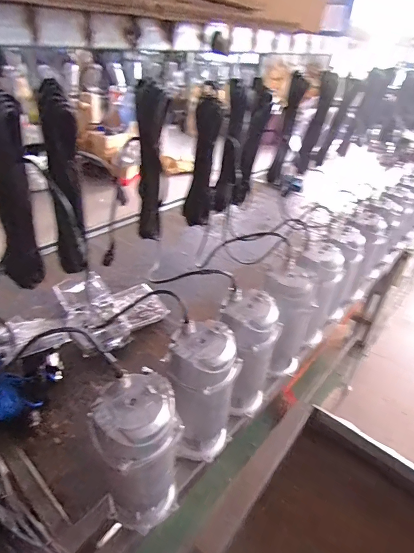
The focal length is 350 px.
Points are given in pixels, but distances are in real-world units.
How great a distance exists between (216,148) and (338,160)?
5.429 feet

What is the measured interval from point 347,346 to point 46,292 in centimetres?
162.4

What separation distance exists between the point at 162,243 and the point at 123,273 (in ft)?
0.627

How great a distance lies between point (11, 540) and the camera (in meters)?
0.604

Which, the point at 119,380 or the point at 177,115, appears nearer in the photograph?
the point at 119,380

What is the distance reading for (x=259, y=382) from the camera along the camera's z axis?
827 mm

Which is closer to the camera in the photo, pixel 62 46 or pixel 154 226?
pixel 62 46

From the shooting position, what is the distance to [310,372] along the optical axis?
1.890 m

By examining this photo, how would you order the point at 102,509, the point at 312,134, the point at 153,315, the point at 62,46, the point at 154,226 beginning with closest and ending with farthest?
the point at 62,46, the point at 102,509, the point at 154,226, the point at 153,315, the point at 312,134

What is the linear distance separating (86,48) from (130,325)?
0.702 metres

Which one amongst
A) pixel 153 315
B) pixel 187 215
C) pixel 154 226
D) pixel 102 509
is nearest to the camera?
pixel 102 509

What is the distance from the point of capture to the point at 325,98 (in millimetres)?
1269

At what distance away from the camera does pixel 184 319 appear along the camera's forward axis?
0.667 m

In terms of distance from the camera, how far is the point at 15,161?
55.9 cm

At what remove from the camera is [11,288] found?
1.144m

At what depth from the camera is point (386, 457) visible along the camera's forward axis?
894mm

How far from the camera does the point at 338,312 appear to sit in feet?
3.964

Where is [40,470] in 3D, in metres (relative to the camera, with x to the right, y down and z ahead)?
(-0.342, 0.397, 0.723)

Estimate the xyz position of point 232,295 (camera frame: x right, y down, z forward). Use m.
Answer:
(0.055, 0.040, 0.764)

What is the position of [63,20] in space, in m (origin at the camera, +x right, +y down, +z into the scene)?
(-0.232, -0.414, 0.572)

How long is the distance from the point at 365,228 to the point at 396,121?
1.425 metres

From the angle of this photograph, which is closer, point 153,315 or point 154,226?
point 154,226

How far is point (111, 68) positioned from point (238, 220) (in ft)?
3.846
